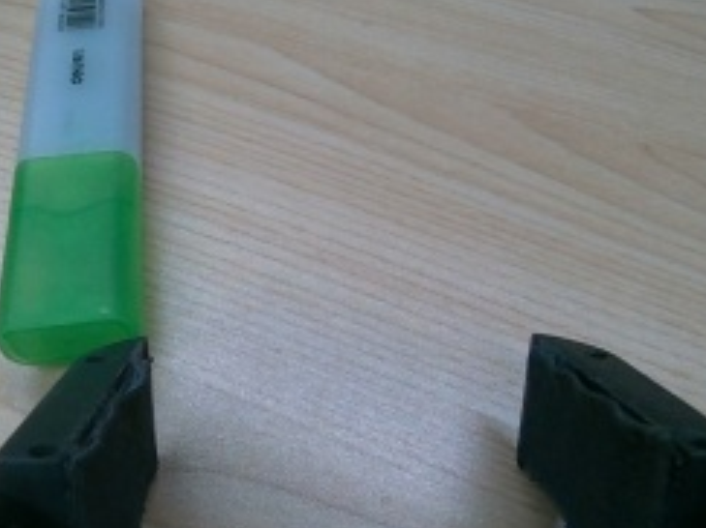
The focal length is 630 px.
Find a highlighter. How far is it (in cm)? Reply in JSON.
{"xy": [74, 175], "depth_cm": 12.0}
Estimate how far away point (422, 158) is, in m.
0.14
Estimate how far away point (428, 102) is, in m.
0.15
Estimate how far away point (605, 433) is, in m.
0.07
